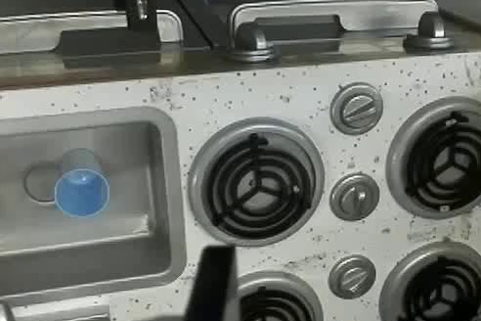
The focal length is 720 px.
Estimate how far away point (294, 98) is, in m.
0.656
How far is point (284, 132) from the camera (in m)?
0.658
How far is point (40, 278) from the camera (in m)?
0.684
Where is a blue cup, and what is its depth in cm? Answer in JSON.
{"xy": [80, 190], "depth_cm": 63.9}
